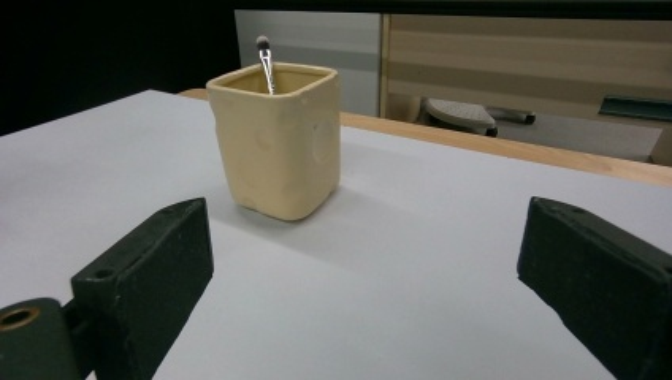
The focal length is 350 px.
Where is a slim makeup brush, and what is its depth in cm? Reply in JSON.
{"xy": [262, 41], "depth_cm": 29.5}
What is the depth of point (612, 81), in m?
1.104
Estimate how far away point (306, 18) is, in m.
1.523
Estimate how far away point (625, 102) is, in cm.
111.3
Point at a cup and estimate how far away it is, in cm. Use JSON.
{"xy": [278, 130], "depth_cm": 23.6}
